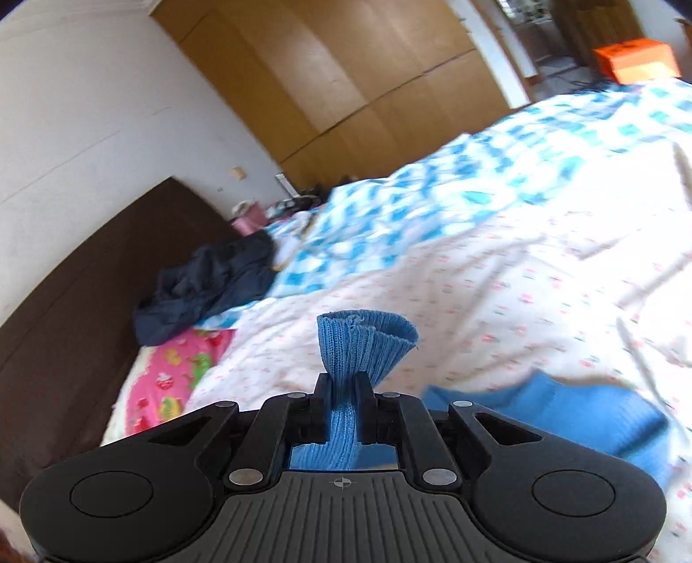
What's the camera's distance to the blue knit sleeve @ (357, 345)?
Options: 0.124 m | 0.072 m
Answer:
0.124 m
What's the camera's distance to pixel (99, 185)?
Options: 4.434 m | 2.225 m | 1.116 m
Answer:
1.116 m
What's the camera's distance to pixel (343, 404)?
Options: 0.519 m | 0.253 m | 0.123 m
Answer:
0.123 m
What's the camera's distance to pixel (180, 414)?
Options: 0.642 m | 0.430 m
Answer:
0.642 m
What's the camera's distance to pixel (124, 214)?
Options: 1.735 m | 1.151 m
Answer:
1.151 m
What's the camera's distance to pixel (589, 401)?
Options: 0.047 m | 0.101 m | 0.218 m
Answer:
0.218 m
